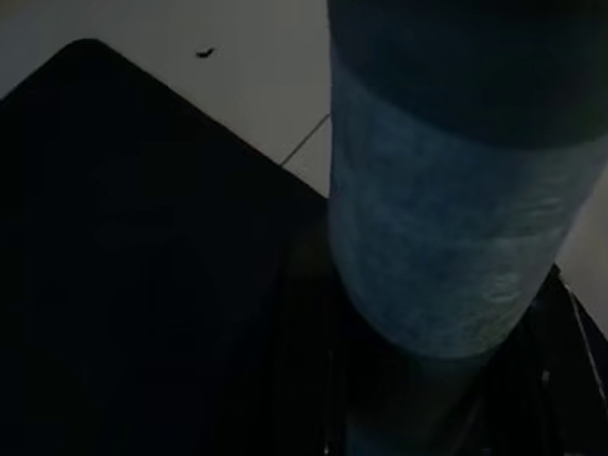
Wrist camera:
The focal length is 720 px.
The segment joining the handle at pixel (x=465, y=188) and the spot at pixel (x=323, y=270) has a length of 2.6 cm.
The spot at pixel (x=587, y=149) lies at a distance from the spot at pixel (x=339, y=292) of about 3.0 cm.
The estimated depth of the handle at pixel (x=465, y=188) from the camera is 5.3 cm.
